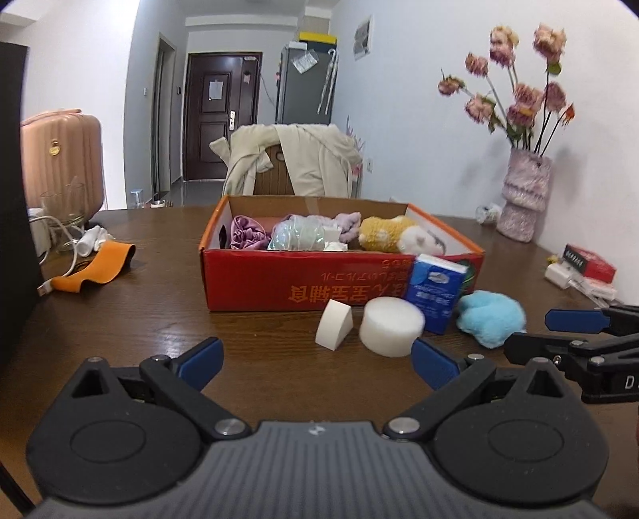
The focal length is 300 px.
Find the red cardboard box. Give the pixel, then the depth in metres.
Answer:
[304, 282], 0.286 metres

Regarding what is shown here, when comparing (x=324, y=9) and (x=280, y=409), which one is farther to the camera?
(x=324, y=9)

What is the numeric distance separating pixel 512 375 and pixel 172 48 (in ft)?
13.923

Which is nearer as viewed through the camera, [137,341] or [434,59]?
[137,341]

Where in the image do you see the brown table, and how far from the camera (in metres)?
(140,315), 0.265 metres

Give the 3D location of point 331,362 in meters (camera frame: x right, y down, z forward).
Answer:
(0.011, 0.081, 0.243)

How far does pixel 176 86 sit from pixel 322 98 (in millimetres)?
2257

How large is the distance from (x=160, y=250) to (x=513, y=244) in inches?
28.90

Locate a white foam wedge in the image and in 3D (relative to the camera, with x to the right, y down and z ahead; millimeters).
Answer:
(334, 324), at (13, 50, 253)

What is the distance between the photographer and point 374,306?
27.1 cm

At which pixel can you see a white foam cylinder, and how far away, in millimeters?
[391,325], 247 millimeters

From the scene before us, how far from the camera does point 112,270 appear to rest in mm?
319

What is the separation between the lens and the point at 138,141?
7.688 ft

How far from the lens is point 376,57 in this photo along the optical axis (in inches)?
62.65

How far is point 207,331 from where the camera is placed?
26.0 centimetres

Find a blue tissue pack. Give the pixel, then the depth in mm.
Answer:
(435, 294), 274 mm

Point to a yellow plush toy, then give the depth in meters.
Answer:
(383, 236), 0.432 meters

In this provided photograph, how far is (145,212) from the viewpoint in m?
0.555

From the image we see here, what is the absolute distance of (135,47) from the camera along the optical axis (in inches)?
66.82

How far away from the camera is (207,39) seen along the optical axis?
319.7 centimetres

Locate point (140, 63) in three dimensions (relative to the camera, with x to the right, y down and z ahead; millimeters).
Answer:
(-1662, -1904, 1931)

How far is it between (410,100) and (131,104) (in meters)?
2.343

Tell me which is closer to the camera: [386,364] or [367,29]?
[386,364]
